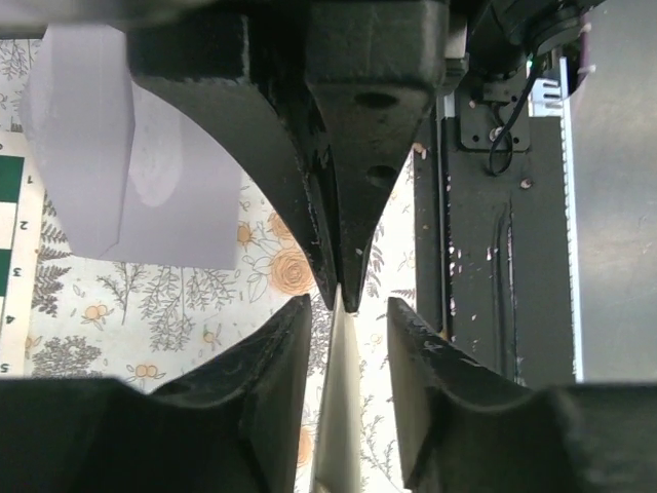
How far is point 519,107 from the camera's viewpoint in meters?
0.36

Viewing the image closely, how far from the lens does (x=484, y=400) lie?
0.220 feet

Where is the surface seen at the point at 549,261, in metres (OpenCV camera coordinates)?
(0.209, 0.014, 0.404)

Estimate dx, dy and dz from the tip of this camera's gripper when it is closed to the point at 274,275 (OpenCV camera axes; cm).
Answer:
(-5.2, 0.5, 23.1)

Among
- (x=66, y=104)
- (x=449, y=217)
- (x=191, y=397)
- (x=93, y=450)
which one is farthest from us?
(x=449, y=217)

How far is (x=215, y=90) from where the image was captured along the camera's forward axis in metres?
0.08

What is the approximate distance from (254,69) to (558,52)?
1.501ft

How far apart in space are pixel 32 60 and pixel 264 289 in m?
0.27

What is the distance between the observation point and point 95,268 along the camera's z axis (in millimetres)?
366

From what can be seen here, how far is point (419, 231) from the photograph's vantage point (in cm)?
40.1

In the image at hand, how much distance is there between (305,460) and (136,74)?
0.36 metres

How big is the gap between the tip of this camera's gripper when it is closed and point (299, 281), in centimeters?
23.5

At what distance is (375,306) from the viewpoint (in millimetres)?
387

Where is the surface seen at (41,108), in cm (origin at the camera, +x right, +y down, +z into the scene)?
(-21.5, -10.4, 34.3)

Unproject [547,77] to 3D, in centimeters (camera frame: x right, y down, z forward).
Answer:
(21.6, -16.6, 42.1)

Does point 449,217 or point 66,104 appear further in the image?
point 449,217

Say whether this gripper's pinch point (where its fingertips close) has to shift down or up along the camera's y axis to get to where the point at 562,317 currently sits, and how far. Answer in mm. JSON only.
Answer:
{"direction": "down", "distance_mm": 47}

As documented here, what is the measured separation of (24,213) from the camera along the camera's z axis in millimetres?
363

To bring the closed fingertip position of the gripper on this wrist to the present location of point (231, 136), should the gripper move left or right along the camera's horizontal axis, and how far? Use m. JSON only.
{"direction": "left", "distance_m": 0.028}

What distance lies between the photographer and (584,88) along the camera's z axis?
0.42 metres

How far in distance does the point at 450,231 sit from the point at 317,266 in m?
0.28

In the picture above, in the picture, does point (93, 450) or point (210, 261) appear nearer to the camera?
point (93, 450)

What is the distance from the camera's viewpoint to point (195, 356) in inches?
14.50

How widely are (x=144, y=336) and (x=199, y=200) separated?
0.390 ft

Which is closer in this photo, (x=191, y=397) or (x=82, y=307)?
(x=191, y=397)

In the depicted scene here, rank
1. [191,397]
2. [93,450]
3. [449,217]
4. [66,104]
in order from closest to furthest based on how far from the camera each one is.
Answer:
[93,450] < [191,397] < [66,104] < [449,217]

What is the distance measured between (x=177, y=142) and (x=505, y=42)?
0.28m
